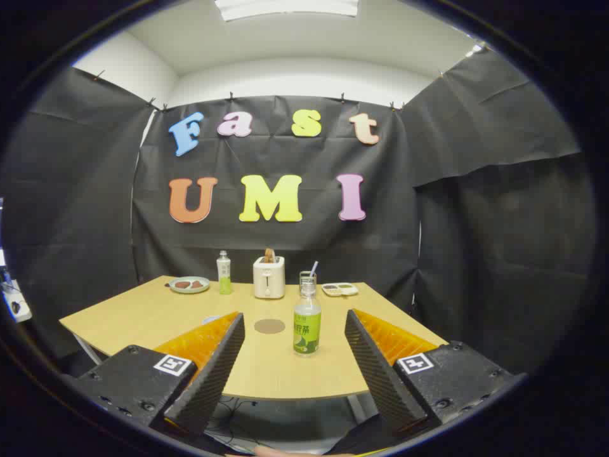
Looking through the camera, the shallow tray @ x=339, y=289 is about 85 cm away.
Between the round brown coaster @ x=269, y=326 and the plate @ x=189, y=284, the one that lies farther from the camera is the plate.
The distance between the camera and the white toaster @ x=269, y=277 comes out to 78 cm.
Depth-wise, of the wooden table @ x=151, y=311 and the spot at pixel x=147, y=256, the nearer is the wooden table @ x=151, y=311.
The picture puts the spot at pixel x=194, y=179 at a depth of 107 cm.
The spot at pixel x=352, y=242 sits 113 cm from the camera.
